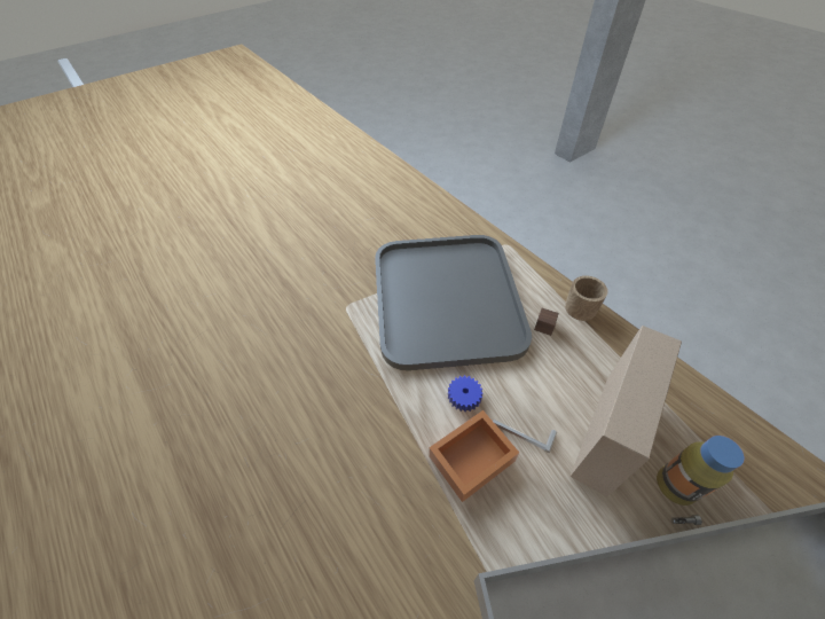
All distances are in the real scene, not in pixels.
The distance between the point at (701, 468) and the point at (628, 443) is 8.7 centimetres.
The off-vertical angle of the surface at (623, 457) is 0 deg.
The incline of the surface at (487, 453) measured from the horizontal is 0 deg.
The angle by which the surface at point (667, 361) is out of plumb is 90 deg.
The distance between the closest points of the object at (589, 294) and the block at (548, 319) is 2.6 centimetres.
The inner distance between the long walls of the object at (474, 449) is 4.7 centimetres.
